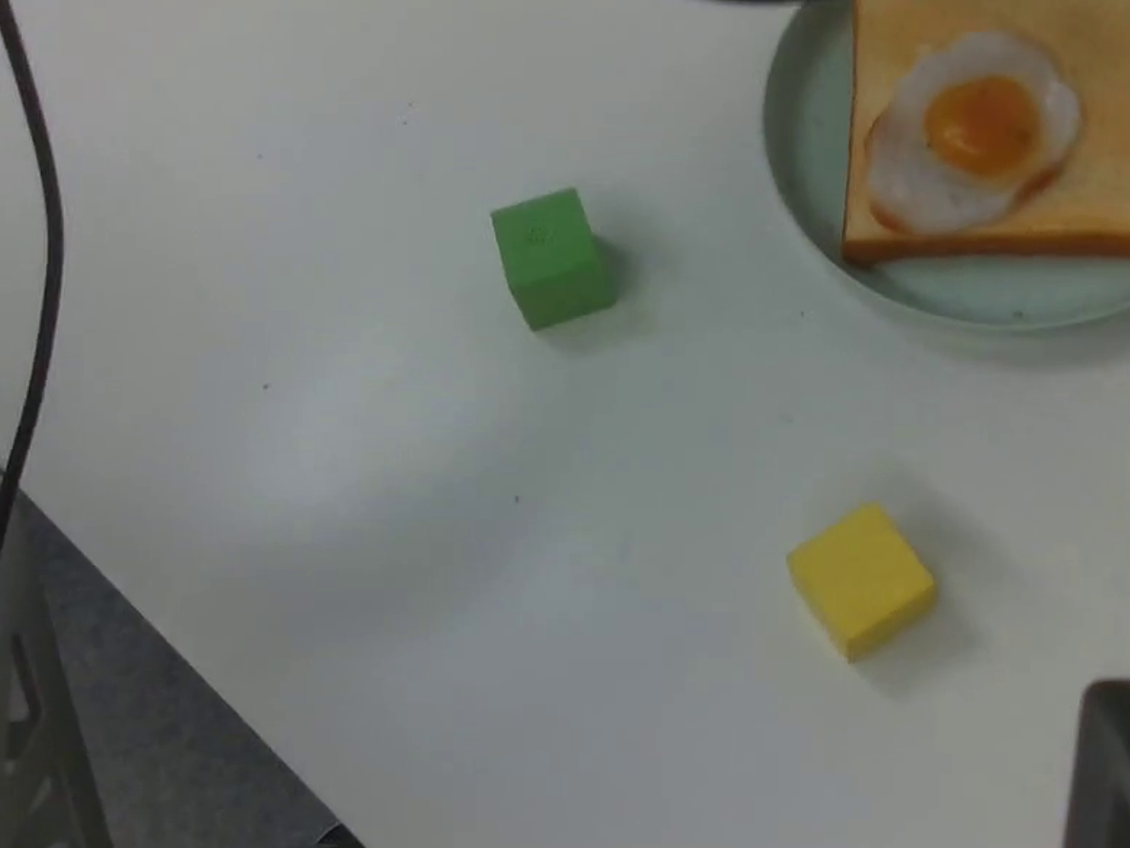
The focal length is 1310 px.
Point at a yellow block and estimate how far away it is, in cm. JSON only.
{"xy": [864, 580], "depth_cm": 42.3}
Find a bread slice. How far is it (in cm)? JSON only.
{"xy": [1101, 215], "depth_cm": 46.7}
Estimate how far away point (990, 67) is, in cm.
48.8
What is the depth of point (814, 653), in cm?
45.2
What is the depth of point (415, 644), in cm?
47.6
